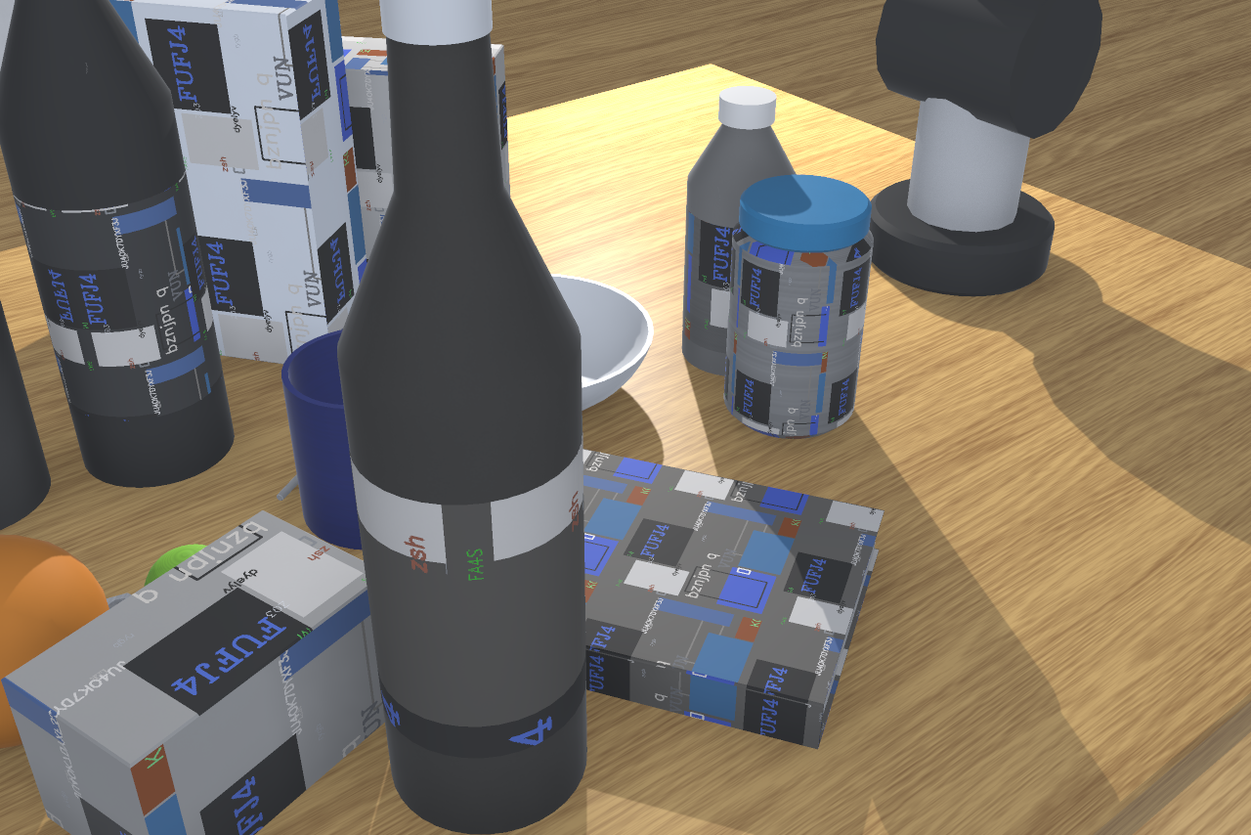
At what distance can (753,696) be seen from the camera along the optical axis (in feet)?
1.705

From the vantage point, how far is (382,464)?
1.332 feet

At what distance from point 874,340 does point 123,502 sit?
1.405 feet

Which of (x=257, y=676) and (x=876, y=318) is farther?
(x=876, y=318)

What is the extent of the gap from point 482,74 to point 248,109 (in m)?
0.361

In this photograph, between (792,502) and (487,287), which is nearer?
(487,287)

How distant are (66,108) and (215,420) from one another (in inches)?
6.92

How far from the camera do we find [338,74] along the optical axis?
71.6cm

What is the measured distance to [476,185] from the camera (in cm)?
37.6

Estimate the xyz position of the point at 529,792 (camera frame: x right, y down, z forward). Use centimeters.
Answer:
(-3.5, 13.6, 48.2)

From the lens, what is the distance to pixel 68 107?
564 millimetres

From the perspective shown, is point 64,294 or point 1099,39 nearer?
point 64,294

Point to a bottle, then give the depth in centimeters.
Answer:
(466, 453), 39.6 centimeters

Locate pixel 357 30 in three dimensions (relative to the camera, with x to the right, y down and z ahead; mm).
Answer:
(-886, -1277, 4402)

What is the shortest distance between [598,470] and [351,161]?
24.5 centimetres

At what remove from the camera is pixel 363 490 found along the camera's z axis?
0.422 metres

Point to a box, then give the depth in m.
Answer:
(205, 690), 0.449 m

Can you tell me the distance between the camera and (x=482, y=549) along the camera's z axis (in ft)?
1.365

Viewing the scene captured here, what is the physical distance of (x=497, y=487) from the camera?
0.405m
